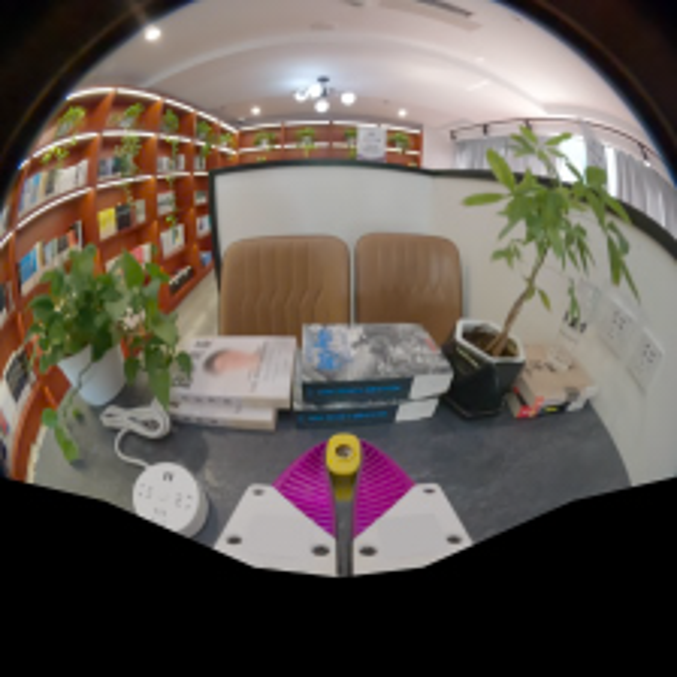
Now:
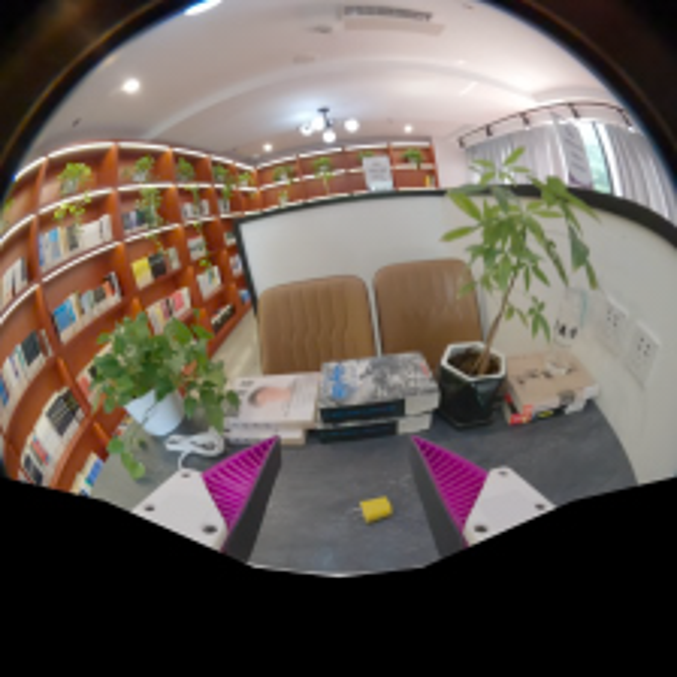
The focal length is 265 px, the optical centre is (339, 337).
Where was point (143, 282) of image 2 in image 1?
[106, 233]
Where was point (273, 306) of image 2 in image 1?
[240, 261]
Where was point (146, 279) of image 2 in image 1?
[110, 230]
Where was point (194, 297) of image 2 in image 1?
[155, 254]
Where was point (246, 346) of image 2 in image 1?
[201, 311]
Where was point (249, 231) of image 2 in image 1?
[225, 183]
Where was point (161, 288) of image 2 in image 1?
[123, 242]
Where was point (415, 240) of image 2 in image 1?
[399, 215]
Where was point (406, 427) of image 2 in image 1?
[406, 414]
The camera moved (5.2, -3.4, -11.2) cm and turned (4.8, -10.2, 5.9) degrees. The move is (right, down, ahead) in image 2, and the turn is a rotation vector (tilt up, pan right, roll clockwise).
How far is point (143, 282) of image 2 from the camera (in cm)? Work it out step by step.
Same point in image 1: (106, 233)
Lens distortion: too large to triangulate
Estimated depth ~ 168.3 cm
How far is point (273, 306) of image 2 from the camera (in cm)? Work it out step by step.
Same point in image 1: (240, 261)
Lens distortion: too large to triangulate
Estimated depth ~ 93.3 cm
